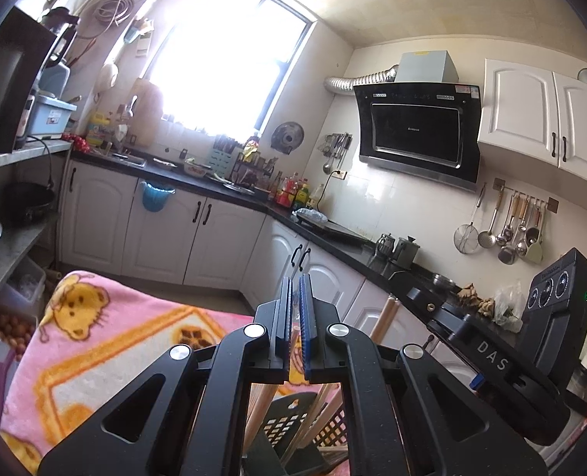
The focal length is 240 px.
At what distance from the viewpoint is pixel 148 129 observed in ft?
4.367

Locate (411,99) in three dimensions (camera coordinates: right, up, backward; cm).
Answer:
(69.3, 79.8, -108.7)

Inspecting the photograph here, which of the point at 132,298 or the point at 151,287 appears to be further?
the point at 151,287

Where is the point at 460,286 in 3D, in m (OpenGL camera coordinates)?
(0.903, -0.269, -1.035)

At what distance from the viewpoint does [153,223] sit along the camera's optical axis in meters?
1.130

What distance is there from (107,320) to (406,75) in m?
1.781

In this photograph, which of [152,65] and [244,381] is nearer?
[244,381]

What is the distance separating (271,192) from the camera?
6.269ft

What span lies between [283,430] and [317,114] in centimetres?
232.5

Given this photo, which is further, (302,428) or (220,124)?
(220,124)

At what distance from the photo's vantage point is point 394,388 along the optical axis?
64 millimetres

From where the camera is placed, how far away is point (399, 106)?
118.6cm

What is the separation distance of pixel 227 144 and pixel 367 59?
1654mm

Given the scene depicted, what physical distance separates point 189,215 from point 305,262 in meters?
0.689

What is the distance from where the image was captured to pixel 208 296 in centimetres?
147.1

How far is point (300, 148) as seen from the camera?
6.804ft

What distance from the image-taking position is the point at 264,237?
150.8cm

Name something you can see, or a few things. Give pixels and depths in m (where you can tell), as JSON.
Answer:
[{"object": "wall rail", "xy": [552, 205]}, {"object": "black perforated basket", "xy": [285, 419], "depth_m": 0.209}, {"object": "pink bear-print blanket", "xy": [100, 349]}, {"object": "wooden chopstick", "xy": [258, 407]}, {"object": "black counter", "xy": [335, 245], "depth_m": 1.062}]
